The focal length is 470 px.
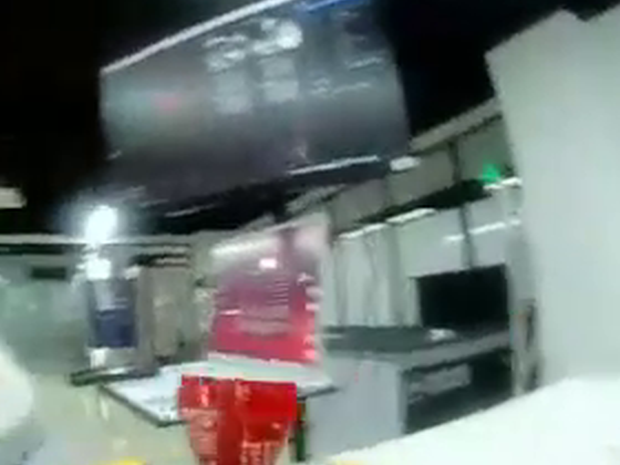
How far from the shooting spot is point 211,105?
2.580 feet

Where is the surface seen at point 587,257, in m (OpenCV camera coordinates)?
(1.593, 0.126, 2.324)

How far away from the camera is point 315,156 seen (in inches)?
27.77

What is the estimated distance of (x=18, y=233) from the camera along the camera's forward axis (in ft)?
13.647

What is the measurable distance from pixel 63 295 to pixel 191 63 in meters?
4.303

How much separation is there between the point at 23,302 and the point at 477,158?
4562mm

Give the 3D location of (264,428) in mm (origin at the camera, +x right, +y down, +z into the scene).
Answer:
(-10, 48, 107)

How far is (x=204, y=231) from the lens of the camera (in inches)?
222.80

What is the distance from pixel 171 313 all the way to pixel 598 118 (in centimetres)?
472.0

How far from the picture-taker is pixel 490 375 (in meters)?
2.431

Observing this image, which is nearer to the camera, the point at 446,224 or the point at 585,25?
the point at 585,25

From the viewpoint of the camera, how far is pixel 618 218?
7.225 ft

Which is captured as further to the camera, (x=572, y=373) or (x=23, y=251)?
(x=23, y=251)

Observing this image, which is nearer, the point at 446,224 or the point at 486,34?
the point at 486,34

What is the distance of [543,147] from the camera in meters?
2.566

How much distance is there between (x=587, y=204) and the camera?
233.6cm

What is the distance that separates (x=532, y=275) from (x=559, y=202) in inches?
18.26
